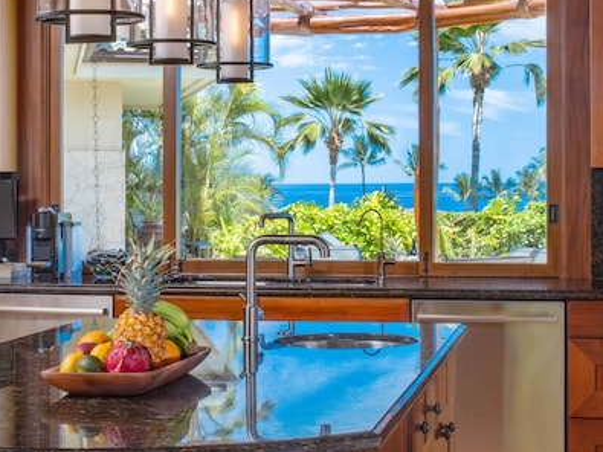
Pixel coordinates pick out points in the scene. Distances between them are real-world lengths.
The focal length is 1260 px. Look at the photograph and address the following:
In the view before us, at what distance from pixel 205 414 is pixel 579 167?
3364 millimetres

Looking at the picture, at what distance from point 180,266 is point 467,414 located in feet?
5.13

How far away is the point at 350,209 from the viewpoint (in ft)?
19.0

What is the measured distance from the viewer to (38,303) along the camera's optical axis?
17.8ft

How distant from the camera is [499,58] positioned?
5598 millimetres

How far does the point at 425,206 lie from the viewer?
223 inches

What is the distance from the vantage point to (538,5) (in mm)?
5585

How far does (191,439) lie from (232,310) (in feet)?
9.89

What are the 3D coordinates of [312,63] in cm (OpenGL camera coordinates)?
(5, 75, -575)

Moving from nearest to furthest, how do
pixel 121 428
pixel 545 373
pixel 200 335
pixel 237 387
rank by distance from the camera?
pixel 121 428 < pixel 237 387 < pixel 200 335 < pixel 545 373

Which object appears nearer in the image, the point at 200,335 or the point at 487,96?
the point at 200,335

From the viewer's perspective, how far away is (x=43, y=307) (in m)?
5.41

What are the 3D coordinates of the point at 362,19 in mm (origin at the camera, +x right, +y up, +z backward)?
(279, 946, -5739)

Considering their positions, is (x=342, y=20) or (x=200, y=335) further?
(x=342, y=20)

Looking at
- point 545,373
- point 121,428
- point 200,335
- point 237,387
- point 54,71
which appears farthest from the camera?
point 54,71

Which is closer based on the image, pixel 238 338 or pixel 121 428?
pixel 121 428

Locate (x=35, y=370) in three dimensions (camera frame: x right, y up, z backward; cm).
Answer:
(-64, -35, -306)

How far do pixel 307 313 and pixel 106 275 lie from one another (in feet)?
3.44

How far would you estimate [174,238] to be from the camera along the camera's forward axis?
19.2 feet

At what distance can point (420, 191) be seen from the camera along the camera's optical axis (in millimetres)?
5679

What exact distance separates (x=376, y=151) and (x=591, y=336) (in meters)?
1.36

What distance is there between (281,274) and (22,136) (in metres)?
1.40

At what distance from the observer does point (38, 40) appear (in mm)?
5962
